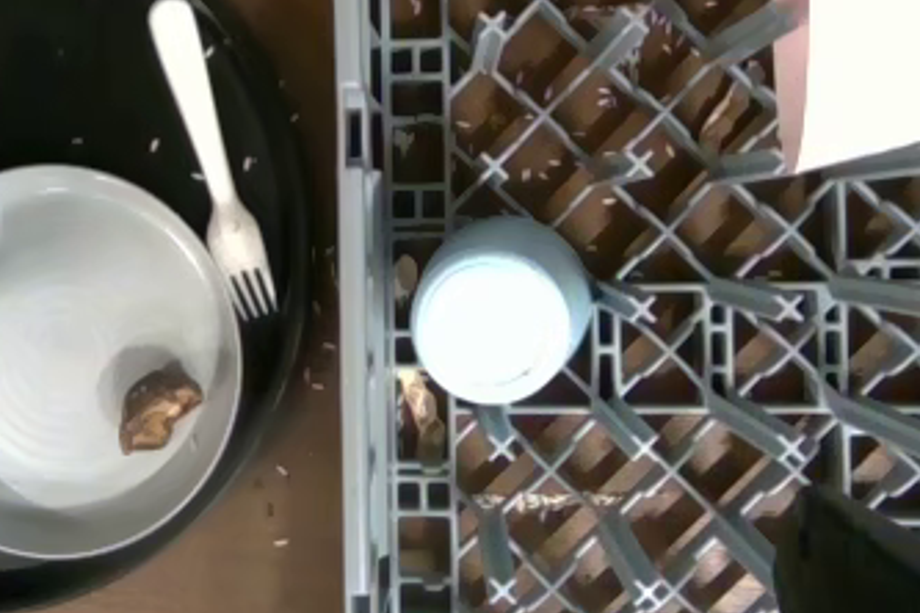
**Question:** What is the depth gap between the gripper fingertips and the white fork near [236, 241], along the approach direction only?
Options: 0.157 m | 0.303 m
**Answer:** 0.303 m

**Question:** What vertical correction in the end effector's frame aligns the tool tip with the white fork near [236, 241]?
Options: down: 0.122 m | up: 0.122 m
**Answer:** down: 0.122 m

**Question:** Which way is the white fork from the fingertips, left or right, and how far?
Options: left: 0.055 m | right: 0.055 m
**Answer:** left: 0.055 m

